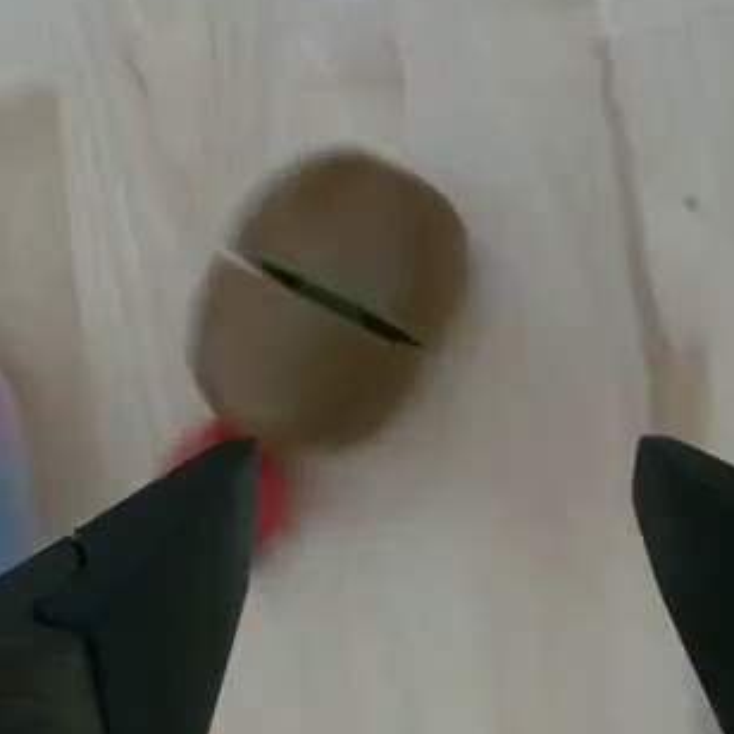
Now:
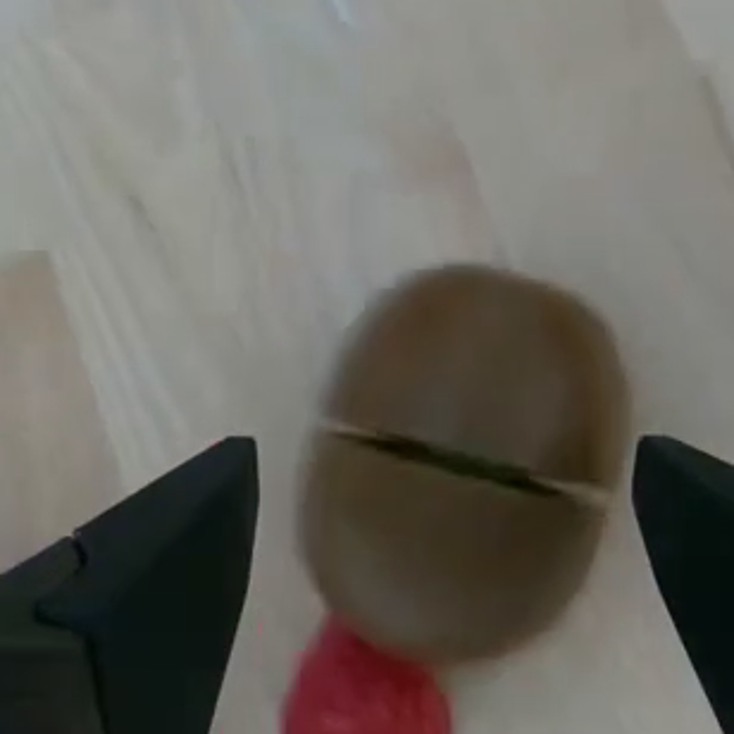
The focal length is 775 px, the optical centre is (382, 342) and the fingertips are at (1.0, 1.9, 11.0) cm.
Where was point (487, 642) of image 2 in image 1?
[329, 442]
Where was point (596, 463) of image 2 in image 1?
[429, 316]
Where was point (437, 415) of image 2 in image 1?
[314, 260]
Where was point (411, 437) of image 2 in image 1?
[288, 271]
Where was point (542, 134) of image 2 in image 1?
[465, 65]
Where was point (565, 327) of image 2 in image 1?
[426, 215]
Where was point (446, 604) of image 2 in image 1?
[299, 406]
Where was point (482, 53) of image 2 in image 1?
out of view
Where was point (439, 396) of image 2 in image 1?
[320, 247]
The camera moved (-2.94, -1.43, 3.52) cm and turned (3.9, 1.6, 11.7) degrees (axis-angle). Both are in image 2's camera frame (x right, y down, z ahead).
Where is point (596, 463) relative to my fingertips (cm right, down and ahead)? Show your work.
Same point in image 1: (429, 316)
Lens distortion: small
With the camera's turn undone = (429, 316) rotated by (-3.9, -1.6, -11.7) degrees = (407, 362)
Disparity in x = 407 - 596 = -189 px
Pixels from centre = 407 - 382 = 25 px
Depth = (focal length * move right - pixels from centre * move ahead) / disparity = (775 * (-2.94) - 25 * 3.52) / (-189) = (-2278.5 - 88) / (-189) = -2366.5 / (-189) = 12.5 cm
Right of the camera = (x - centre x) * depth / focal length = (596 - 382) * 12.5 / 775 = 3.5 cm
Down from the camera = (y - centre y) * depth / focal length = (463 - 342) * 12.5 / 775 = 2.0 cm
Offset = (right, down, depth) - fingertips = (3.5, 2.0, 12.5) - (1.0, 1.9, 11.0) = (2.5, 0.1, 1.5) cm
If I closed now, would that point be between the fingertips? maybe
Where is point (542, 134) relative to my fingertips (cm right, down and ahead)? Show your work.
Same point in image 1: (465, 65)
Lens distortion: small
With the camera's turn undone = (465, 65) rotated by (-3.9, -1.6, -11.7) degrees = (391, 115)
Disparity in x = 391 - 542 = -151 px
Pixels from centre = 391 - 382 = 9 px
Depth = (focal length * move right - pixels from centre * move ahead) / disparity = (775 * (-2.94) - 9 * 3.52) / (-151) = (-2278.5 - 31.68) / (-151) = -2310.18 / (-151) = 15.3 cm
Right of the camera = (x - centre x) * depth / focal length = (542 - 382) * 15.3 / 775 = 3.2 cm
Down from the camera = (y - centre y) * depth / focal length = (134 - 342) * 15.3 / 775 = -4.1 cm
Offset = (right, down, depth) - fingertips = (3.2, -4.1, 15.3) - (1.0, 1.9, 11.0) = (2.2, -6.0, 4.3) cm
If I closed now, would that point be between the fingertips? no
